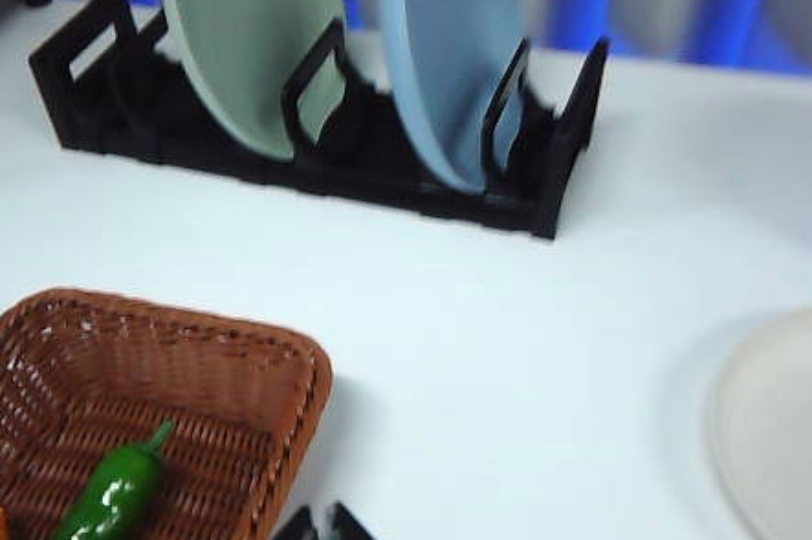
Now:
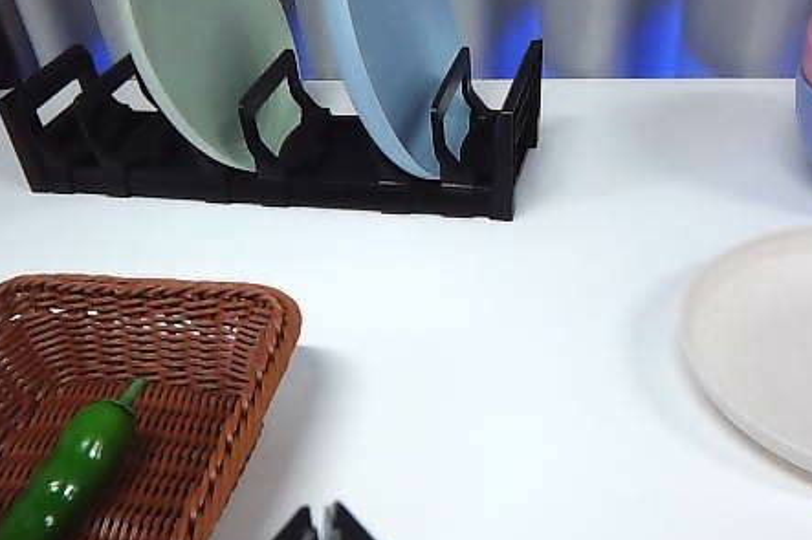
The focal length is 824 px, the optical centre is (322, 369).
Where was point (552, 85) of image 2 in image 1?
[615, 67]
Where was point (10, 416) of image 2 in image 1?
[39, 433]
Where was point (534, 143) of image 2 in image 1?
[586, 144]
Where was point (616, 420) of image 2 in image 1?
[635, 496]
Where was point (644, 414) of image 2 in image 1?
[663, 493]
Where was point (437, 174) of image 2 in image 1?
[480, 185]
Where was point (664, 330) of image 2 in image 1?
[695, 395]
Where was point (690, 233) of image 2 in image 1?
[736, 278]
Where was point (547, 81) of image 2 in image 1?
[609, 61]
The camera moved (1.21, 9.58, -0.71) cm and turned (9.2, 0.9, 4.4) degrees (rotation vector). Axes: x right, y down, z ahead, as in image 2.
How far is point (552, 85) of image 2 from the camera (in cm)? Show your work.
Match in image 1: (615, 67)
Lens distortion: small
Without the rotation = (615, 67) rotated by (-9.2, -0.9, -4.4) degrees = (570, 191)
Parallax in y = 191 − 85 = 106 px
Pixels from centre = 191 − 369 = -178 px
Depth = (focal length × move down − pixels from centre × move ahead) ÷ parallax = (824 × 9.58 − (-178) × (-0.71)) ÷ 106 = (7893.92 − 126.38) ÷ 106 = 7767.54 ÷ 106 = 73.3 cm
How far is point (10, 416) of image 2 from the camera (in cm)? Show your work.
Match in image 1: (39, 433)
Lens distortion: small
Without the rotation = (39, 433) rotated by (-9.2, -0.9, -4.4) degrees = (27, 593)
Parallax in y = 593 − 416 = 177 px
Pixels from centre = 593 − 369 = 224 px
Depth = (focal length × move down − pixels from centre × move ahead) ÷ parallax = (824 × 9.58 − 224 × (-0.71)) ÷ 177 = (7893.92 − (-159.04)) ÷ 177 = 8052.96 ÷ 177 = 45.5 cm
